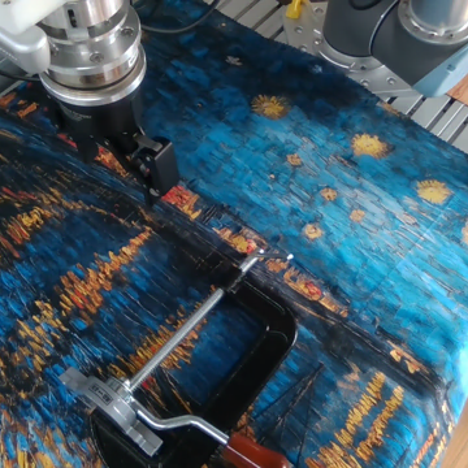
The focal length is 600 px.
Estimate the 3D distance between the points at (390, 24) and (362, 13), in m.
0.051
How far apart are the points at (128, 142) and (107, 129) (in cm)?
2.9
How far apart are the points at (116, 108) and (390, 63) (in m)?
0.551
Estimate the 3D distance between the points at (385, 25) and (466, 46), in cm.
12.3
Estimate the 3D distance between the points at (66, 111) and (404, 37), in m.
0.544
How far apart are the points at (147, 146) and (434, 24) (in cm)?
48.5
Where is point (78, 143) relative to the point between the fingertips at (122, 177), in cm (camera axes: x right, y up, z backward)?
-4.2, 3.3, 2.1
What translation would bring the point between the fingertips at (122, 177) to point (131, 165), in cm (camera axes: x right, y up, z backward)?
2.3, 0.4, 7.4
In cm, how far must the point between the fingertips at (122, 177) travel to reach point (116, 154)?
8.3
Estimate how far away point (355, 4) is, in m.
0.912
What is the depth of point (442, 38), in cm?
82.5
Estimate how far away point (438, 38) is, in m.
0.826
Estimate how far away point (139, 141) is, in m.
0.550
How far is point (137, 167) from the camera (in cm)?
58.0
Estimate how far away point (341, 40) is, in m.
0.979
